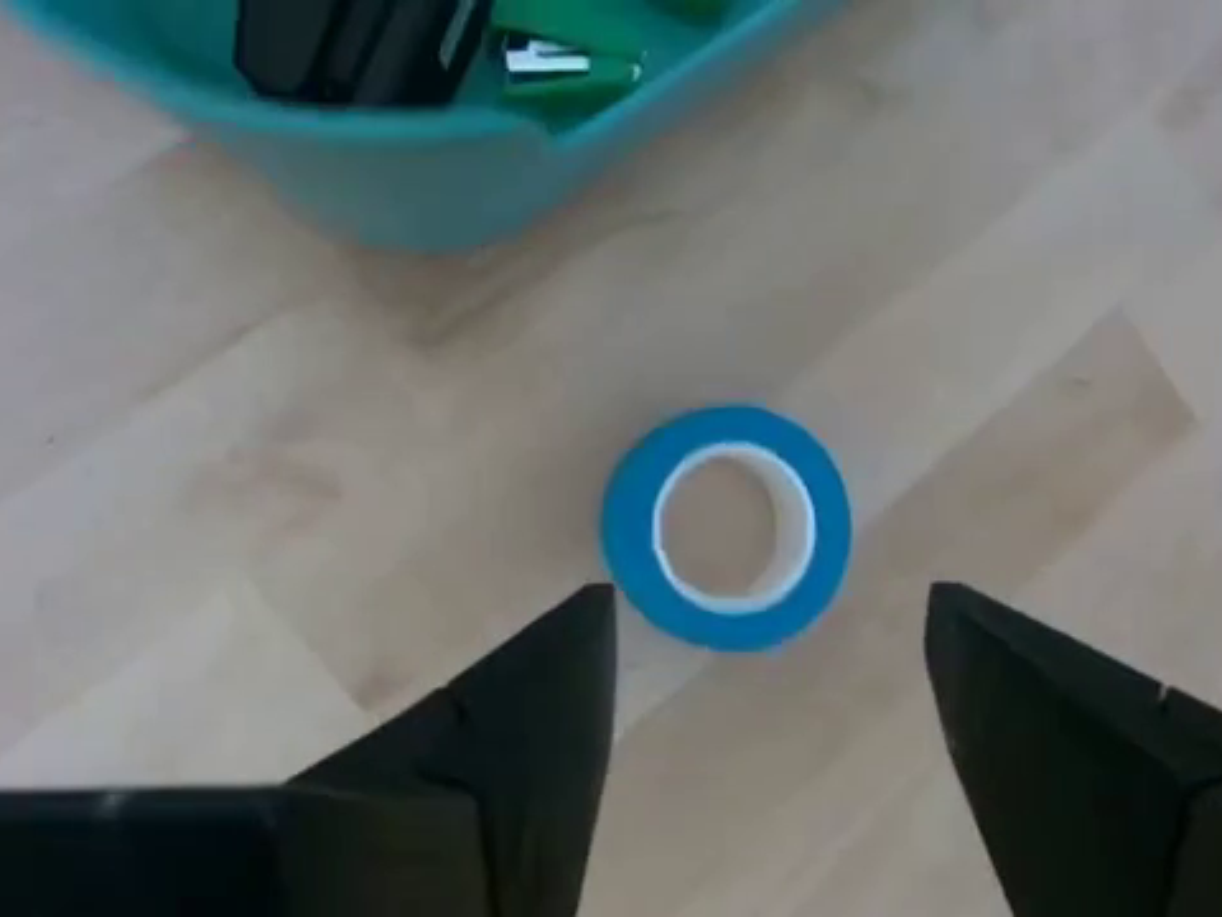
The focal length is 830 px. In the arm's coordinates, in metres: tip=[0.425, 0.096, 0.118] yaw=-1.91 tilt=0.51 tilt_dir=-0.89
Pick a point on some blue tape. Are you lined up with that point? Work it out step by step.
Blue tape: pixel (726, 531)
Where the gripper would land: (605, 573)
Offset right in the image ≈ 0.033 m
Offset up in the image ≈ 0.012 m
Image right, in the arm's axes = (cos(yaw), sin(yaw)) = (cos(-1.91), sin(-1.91)) = (-0.333, -0.943)
Image up, in the arm's axes = (-sin(yaw), cos(yaw)) = (0.943, -0.333)
Move = offset right × image right + offset up × image up = 0.033 × (-0.333, -0.943) + 0.012 × (0.943, -0.333) = (0.000, -0.035) m
New position = tip + move = (0.425, 0.096) + (0.000, -0.035) = (0.425, 0.061) m
Length of the move = √(0.000² + (-0.035)²) = 0.035 m
Lined up (within 0.02 m)? 0.035 ≥ 0.02, so no
